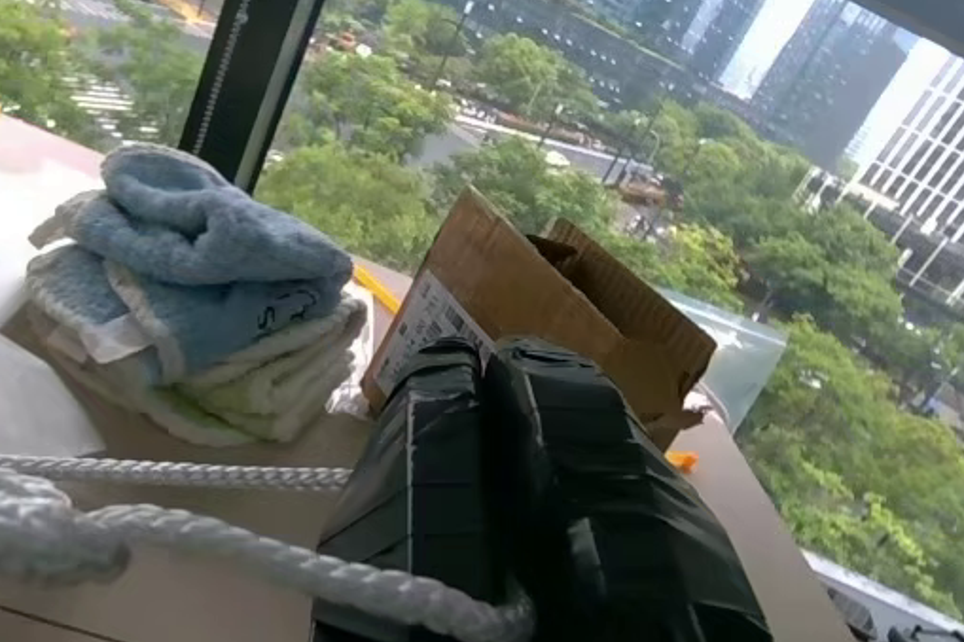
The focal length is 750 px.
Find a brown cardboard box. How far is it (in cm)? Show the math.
Location: (489, 283)
Opposite edges: (408, 294), (708, 357)
Size in the image = sqrt((708 - 408)**2 + (357 - 294)**2) = 307 px
Actual size ~ 16.9 cm
Distance = focal length * actual size / size in the image = 750 * 16.9 / 307 = 41.3 cm
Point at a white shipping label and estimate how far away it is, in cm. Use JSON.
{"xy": [434, 315], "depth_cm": 42.3}
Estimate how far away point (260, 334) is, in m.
0.355
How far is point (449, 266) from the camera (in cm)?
41.9
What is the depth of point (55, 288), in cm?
34.0
